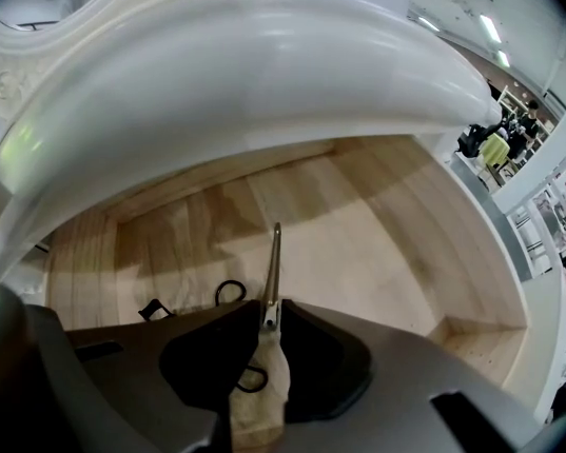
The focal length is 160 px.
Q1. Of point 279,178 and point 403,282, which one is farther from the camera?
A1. That would be point 279,178.

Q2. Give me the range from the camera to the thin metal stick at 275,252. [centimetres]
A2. That's 14.0 centimeters.

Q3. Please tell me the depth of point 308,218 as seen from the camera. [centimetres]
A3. Roughly 15.6 centimeters from the viewpoint.

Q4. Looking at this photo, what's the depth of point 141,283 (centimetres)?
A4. Depth: 12.0 centimeters.

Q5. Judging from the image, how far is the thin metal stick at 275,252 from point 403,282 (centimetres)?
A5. The distance is about 12.3 centimeters.

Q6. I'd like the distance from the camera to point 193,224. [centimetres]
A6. It's about 15.1 centimeters away.

